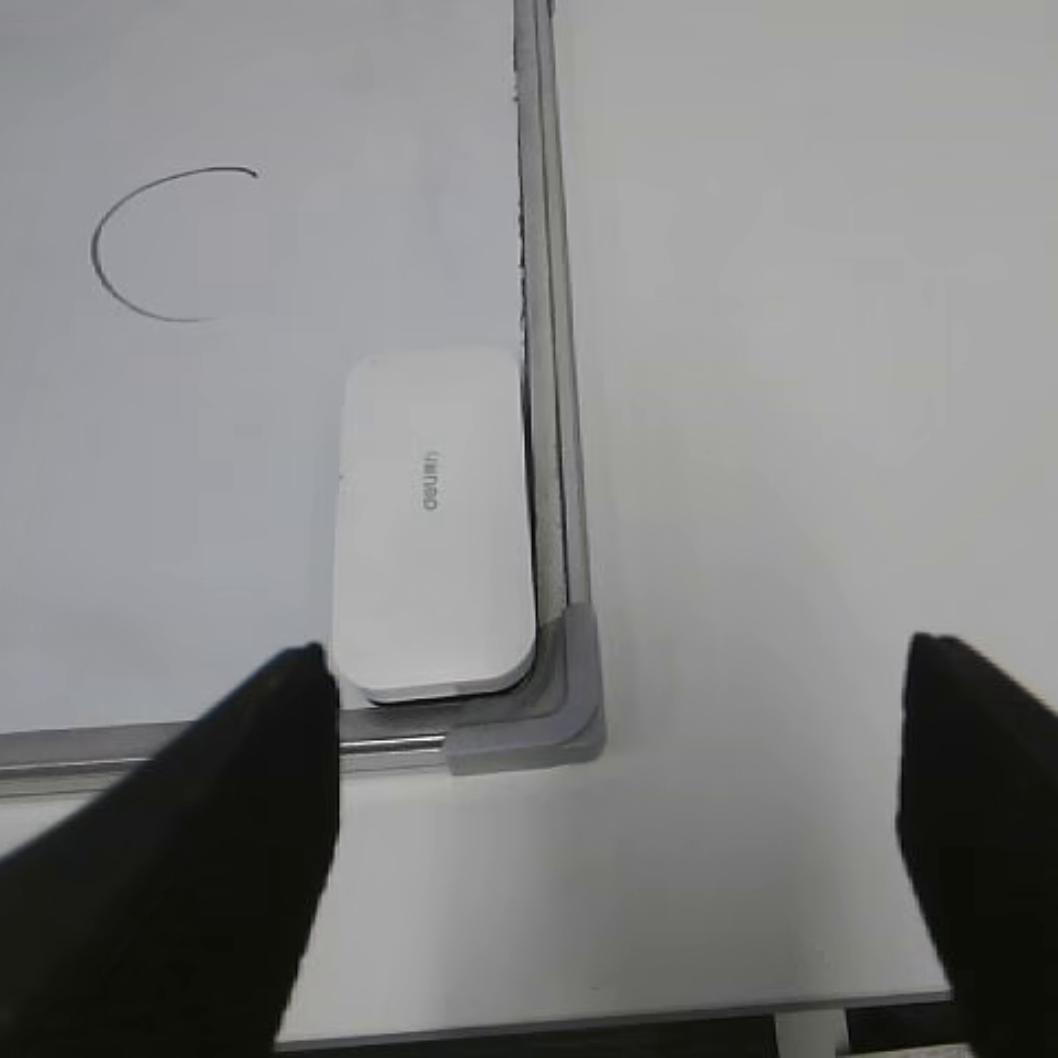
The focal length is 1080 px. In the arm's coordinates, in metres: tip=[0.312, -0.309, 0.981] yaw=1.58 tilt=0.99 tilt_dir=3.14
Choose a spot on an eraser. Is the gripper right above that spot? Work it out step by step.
Eraser: at (435, 519)
Spot straight below the gripper: (593, 984)
Offset right in the picture ≈ -0.050 m
Offset up in the picture ≈ 0.129 m
Picture right, in the arm's axes = (cos(yaw), sin(yaw)) = (cos(1.58), sin(1.58)) = (-0.009, 1.000)
Picture up, in the arm's axes = (-sin(yaw), cos(yaw)) = (-1.000, -0.009)
Move = offset right · picture right + offset up · picture up = -0.050 · (-0.009, 1.000) + 0.129 · (-1.000, -0.009) = (-0.129, -0.051) m
Goal = tip + move = (0.312, -0.309) + (-0.129, -0.051) = (0.183, -0.360) m
Length of the move = √((-0.129)² + (-0.051)²) = 0.139 m
Lined up (within 0.02 m)? 0.139 ≥ 0.02, so no
